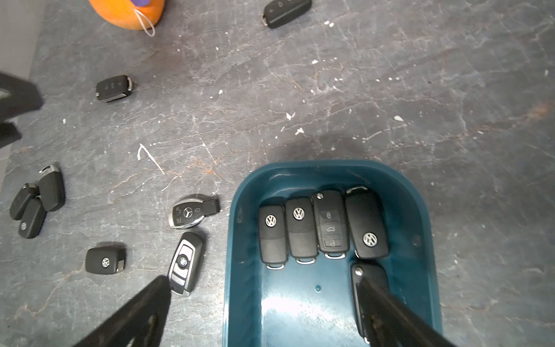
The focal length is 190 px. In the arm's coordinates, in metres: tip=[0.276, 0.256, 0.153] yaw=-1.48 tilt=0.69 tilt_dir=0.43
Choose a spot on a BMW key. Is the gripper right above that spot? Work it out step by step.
BMW key: at (184, 264)
Where the gripper would land: (298, 245)
Error right in the picture ≈ -0.144 m
Error up in the picture ≈ -0.029 m
Picture right, in the arm's axes = (cos(yaw), sin(yaw)) = (cos(-1.48), sin(-1.48)) = (0.091, -0.996)
Picture up, in the arm's axes = (-sin(yaw), cos(yaw)) = (0.996, 0.091)
Move = error right × picture right + error up × picture up = -0.144 × (0.091, -0.996) + (-0.029) × (0.996, 0.091) = (-0.042, 0.141) m
Target = tip + move = (0.276, 0.256) + (-0.042, 0.141) = (0.234, 0.397) m
Distance to move = √((-0.042)² + 0.141²) = 0.147 m
Lined up (within 0.02 m)? 0.147 ≥ 0.02, so no
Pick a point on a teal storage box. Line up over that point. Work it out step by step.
Teal storage box: at (300, 169)
Where the gripper would land: (298, 245)
Error right in the picture ≈ 0.008 m
Error up in the picture ≈ 0.071 m
Picture right, in the arm's axes = (cos(yaw), sin(yaw)) = (cos(-1.48), sin(-1.48)) = (0.091, -0.996)
Picture up, in the arm's axes = (-sin(yaw), cos(yaw)) = (0.996, 0.091)
Move = error right × picture right + error up × picture up = 0.008 × (0.091, -0.996) + 0.071 × (0.996, 0.091) = (0.071, -0.002) m
Target = tip + move = (0.276, 0.256) + (0.071, -0.002) = (0.347, 0.254) m
Distance to move = √(0.071² + (-0.002)²) = 0.071 m
Lined up already (within 0.02 m)? 0.071 ≥ 0.02, so no
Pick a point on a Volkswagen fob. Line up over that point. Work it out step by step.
Volkswagen fob: at (105, 260)
Where the gripper would land: (298, 245)
Error right in the picture ≈ -0.280 m
Error up in the picture ≈ -0.034 m
Picture right, in the arm's axes = (cos(yaw), sin(yaw)) = (cos(-1.48), sin(-1.48)) = (0.091, -0.996)
Picture up, in the arm's axes = (-sin(yaw), cos(yaw)) = (0.996, 0.091)
Move = error right × picture right + error up × picture up = -0.280 × (0.091, -0.996) + (-0.034) × (0.996, 0.091) = (-0.059, 0.276) m
Target = tip + move = (0.276, 0.256) + (-0.059, 0.276) = (0.217, 0.532) m
Distance to move = √((-0.059)² + 0.276²) = 0.282 m
Lined up already (within 0.02 m)? 0.282 ≥ 0.02, so no
